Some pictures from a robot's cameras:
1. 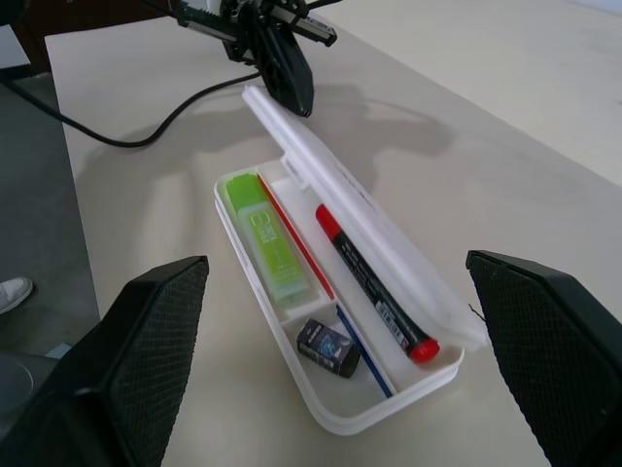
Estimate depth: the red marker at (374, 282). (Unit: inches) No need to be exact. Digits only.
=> 9
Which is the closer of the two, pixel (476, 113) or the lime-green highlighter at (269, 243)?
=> lime-green highlighter at (269, 243)
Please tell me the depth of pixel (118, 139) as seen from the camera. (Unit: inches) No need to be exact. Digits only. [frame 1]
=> 14
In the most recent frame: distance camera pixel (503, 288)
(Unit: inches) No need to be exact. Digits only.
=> 3
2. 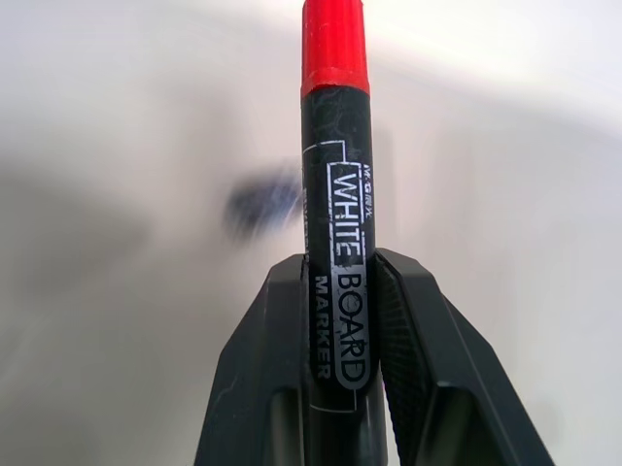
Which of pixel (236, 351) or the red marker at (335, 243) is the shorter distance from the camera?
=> pixel (236, 351)
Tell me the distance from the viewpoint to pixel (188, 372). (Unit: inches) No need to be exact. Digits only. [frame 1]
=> 3
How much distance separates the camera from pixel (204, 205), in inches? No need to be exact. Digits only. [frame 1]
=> 12
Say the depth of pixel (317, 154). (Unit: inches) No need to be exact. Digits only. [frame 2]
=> 4
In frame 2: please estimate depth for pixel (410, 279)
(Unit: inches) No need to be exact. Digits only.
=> 3
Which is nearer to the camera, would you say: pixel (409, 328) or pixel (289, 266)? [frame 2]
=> pixel (409, 328)
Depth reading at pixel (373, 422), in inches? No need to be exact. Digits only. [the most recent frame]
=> 3
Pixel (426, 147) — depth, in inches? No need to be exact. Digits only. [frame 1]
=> 14
